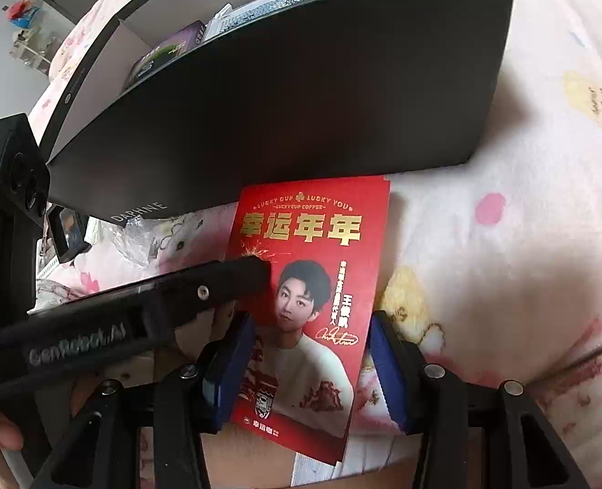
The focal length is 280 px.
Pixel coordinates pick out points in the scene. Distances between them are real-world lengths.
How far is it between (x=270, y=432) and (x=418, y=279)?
9.7cm

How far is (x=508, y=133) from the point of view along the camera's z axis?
98 mm

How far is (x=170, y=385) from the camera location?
70mm

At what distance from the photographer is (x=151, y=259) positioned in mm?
195

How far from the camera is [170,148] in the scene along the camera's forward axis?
4.54 inches

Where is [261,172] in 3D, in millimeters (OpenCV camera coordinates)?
(-20, -36, 140)

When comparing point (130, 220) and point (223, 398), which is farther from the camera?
point (130, 220)

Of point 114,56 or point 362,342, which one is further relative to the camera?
point 114,56

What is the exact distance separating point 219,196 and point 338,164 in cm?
7.8

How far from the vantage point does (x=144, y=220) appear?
204mm

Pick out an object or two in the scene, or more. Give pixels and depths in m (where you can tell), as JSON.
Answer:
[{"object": "pink cartoon-print blanket", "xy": [543, 206], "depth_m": 0.081}, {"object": "purple packet", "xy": [177, 45], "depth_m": 0.193}, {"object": "black DAPHNE box", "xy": [314, 82], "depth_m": 0.082}, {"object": "white patterned packet", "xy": [296, 0]}, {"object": "red card", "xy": [314, 297], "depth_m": 0.120}]

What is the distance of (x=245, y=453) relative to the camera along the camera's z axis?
131mm

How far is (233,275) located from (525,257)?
120 mm

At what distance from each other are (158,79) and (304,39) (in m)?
0.050

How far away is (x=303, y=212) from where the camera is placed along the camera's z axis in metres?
0.133

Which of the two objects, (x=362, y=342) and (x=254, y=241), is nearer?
(x=362, y=342)

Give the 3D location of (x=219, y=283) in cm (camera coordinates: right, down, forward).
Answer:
(-3.3, 1.6, 11.1)

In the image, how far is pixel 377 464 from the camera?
11.6 centimetres
